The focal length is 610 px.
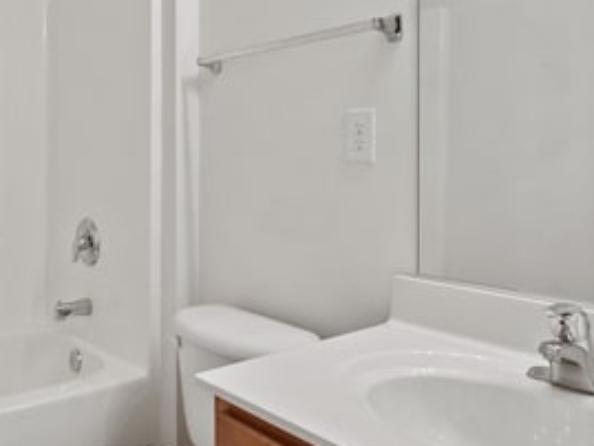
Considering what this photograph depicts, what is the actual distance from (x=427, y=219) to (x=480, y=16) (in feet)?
1.39

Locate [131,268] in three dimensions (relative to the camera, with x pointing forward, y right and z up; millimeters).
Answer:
(1916, -535, -143)

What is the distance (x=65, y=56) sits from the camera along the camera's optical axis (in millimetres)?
2217

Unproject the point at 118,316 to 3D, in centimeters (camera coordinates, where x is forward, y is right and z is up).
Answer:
(199, -60, -31)

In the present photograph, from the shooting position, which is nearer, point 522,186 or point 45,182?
point 522,186

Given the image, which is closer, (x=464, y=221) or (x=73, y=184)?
(x=464, y=221)

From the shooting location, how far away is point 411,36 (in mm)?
1355

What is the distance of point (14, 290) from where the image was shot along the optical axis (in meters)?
2.29

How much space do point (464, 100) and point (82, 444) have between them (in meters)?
1.33

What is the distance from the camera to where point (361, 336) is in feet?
4.22

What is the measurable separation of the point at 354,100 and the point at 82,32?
1197 mm

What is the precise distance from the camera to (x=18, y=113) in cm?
226

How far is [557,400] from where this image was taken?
1046mm

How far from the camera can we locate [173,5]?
5.80 ft

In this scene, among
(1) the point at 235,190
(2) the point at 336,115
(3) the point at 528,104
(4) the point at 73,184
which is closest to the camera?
(3) the point at 528,104

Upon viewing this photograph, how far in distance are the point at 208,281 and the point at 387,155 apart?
2.40 ft

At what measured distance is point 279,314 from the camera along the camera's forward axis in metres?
1.68

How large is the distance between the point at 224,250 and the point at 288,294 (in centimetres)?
27

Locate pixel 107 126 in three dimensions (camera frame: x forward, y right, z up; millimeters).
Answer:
(1998, -654, 330)

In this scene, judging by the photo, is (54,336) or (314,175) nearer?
(314,175)

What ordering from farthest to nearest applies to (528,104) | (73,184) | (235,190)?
(73,184) → (235,190) → (528,104)

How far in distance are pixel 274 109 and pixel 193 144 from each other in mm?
340

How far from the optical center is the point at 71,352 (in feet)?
6.80
